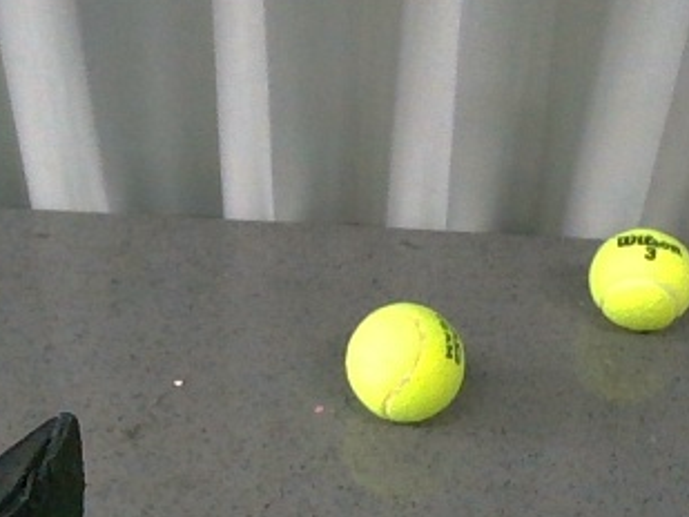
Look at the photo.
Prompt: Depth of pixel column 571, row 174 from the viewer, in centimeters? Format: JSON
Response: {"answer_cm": 70.6}

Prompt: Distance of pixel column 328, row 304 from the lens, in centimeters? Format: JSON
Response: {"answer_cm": 61.9}

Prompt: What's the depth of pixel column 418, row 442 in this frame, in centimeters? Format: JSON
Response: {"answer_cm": 50.0}

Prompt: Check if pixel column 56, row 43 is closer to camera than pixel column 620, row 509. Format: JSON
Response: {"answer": false}

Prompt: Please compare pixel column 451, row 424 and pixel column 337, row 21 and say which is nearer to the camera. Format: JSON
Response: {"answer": "pixel column 451, row 424"}

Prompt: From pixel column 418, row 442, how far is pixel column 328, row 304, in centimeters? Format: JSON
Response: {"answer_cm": 14.9}

